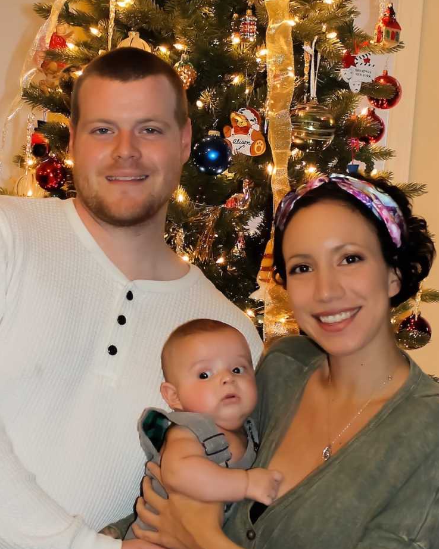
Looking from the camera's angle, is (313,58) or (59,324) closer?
(59,324)

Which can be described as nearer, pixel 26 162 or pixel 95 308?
pixel 95 308

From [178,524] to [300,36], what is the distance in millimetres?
1715

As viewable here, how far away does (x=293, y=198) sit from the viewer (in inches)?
66.9

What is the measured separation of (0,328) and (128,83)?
712 mm

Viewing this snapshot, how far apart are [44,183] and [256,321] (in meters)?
0.92

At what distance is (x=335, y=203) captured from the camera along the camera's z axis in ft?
5.31

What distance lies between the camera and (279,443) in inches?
65.2

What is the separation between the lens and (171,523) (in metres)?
1.59

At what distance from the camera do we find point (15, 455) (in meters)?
1.58

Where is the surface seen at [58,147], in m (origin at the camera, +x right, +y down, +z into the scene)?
(-0.61, -0.48, 2.79)

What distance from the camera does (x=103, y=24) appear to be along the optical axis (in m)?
2.70

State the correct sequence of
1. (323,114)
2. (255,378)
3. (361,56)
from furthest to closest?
(361,56) > (323,114) > (255,378)

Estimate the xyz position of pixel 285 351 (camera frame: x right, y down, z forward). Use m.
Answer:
(0.16, 0.19, 1.87)

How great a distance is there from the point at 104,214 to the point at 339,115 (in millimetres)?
1144

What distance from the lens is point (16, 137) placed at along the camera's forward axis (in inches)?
168

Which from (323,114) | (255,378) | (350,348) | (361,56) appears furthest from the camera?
(361,56)

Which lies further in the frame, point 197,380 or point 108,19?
point 108,19

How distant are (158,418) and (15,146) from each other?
2962 mm

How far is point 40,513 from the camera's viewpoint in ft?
5.02

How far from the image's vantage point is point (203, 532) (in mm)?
1507

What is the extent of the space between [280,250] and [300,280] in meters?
0.14

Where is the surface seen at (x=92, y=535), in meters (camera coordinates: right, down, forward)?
(-0.27, 0.55, 1.57)
